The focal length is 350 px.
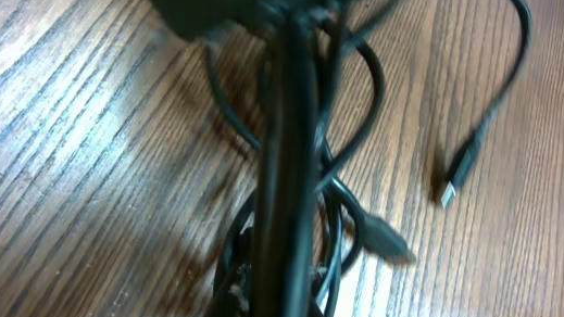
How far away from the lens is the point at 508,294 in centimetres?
22.4

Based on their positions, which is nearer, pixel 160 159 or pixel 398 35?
pixel 160 159

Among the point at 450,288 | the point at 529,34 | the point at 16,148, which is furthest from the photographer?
the point at 529,34

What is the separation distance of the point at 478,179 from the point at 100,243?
216 millimetres

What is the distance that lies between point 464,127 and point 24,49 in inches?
9.21

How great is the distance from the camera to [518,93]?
259 millimetres

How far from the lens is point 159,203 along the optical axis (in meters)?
0.137

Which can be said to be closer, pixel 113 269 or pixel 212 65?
pixel 113 269

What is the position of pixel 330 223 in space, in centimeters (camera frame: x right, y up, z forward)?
(2.3, -3.0, 16.6)

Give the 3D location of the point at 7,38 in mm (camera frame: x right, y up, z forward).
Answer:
(-97, 42, 120)

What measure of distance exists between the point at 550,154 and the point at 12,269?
1.085ft

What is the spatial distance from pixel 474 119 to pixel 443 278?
104mm

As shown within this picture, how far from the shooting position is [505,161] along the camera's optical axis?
0.792 ft

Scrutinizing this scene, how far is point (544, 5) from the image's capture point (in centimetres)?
29.4

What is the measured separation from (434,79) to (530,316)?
16.6cm

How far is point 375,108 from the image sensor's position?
0.195 m

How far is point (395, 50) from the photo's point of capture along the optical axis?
20.8cm

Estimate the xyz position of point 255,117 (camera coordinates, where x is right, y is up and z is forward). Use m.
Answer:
(-0.012, 0.019, 0.161)

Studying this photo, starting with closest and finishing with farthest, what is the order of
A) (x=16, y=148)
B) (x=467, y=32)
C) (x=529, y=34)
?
(x=16, y=148) < (x=467, y=32) < (x=529, y=34)

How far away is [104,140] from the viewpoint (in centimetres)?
13.1

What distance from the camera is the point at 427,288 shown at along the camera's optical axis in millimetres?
194

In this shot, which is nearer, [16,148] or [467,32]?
[16,148]
